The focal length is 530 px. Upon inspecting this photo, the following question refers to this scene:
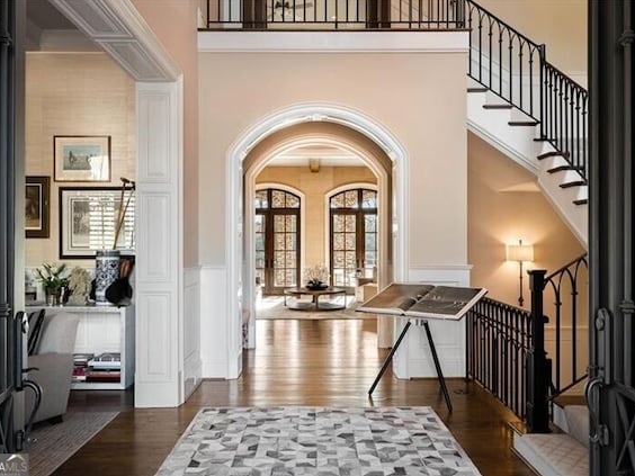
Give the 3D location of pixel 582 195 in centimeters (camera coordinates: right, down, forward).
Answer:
(277, -45, 549)

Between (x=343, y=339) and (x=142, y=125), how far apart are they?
427cm

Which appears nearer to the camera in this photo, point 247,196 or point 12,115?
point 12,115

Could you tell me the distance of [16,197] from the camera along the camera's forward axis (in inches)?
67.6

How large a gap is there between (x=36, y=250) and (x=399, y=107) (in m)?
4.08

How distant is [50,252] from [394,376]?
3827 mm

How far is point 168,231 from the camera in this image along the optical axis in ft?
14.6

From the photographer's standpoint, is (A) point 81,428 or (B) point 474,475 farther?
(A) point 81,428

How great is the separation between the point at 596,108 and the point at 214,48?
4.23 meters

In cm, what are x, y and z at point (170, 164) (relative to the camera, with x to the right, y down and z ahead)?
(-125, -62, 447)

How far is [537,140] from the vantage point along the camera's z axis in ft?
19.3

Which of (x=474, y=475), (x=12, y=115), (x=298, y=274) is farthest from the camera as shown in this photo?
(x=298, y=274)

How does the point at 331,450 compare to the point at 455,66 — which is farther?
the point at 455,66

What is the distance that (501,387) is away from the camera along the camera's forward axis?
478 centimetres

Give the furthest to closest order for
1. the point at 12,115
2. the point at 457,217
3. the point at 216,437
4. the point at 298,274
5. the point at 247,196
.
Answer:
the point at 298,274, the point at 247,196, the point at 457,217, the point at 216,437, the point at 12,115

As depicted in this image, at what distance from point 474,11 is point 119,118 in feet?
17.2

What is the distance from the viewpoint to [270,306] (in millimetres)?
11441

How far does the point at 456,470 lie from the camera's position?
3103 millimetres

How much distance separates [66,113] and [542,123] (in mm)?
5219

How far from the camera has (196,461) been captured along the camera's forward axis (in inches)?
128

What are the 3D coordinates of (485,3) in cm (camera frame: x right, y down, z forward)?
(255, -355, 798)

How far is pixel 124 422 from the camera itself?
404cm

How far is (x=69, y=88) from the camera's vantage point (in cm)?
553
